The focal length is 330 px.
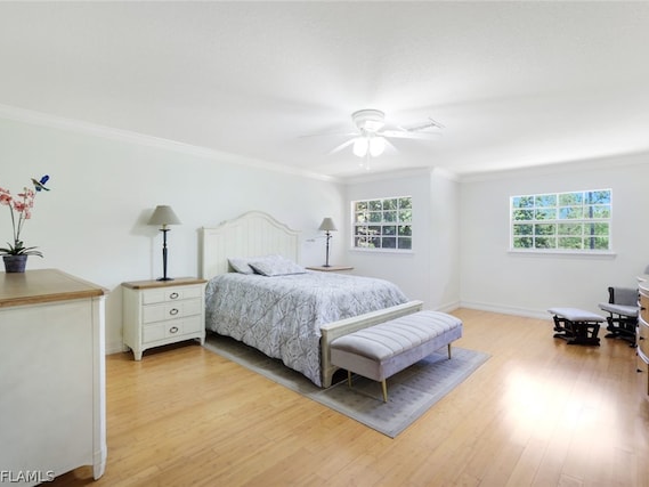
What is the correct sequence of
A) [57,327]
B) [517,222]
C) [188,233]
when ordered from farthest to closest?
[517,222] > [188,233] > [57,327]

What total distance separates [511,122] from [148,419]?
3.72 meters

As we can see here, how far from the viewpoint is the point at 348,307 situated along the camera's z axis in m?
3.14

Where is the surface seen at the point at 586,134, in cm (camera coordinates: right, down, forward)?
(264, -110, 322)

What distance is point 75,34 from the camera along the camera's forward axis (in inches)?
73.0

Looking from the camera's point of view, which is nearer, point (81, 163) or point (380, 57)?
point (380, 57)

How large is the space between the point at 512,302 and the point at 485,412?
3.37 meters

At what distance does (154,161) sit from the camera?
3.86m

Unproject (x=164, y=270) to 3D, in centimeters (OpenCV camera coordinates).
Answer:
(-175, 30, 375)

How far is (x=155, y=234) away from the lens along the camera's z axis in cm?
389

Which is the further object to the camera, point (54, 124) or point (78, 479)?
point (54, 124)

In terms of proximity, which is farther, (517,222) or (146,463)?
(517,222)

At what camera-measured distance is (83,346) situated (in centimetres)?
164

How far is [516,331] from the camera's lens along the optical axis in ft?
13.8

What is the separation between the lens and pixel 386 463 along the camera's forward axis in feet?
5.93

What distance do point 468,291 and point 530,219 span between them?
5.01 ft

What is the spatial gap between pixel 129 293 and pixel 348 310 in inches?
89.0

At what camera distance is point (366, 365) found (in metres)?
2.45

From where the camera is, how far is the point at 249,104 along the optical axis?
2727mm

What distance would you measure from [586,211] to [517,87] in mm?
3319

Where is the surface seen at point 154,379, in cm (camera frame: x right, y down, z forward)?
(-145, 116, 292)

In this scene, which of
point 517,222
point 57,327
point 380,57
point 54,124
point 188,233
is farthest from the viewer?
point 517,222

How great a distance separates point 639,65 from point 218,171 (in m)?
4.13
